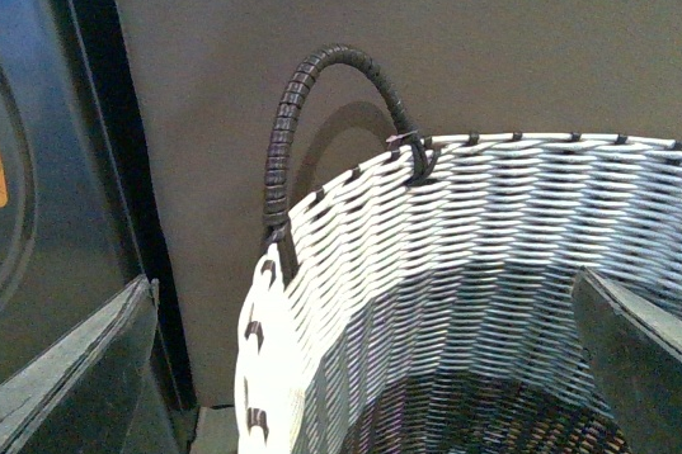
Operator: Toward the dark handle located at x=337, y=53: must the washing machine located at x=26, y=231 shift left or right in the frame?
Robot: right
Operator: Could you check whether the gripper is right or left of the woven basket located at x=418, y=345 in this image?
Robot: left
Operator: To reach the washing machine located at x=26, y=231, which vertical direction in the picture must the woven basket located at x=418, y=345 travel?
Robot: up
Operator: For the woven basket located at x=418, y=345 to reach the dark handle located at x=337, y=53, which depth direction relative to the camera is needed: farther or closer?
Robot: closer
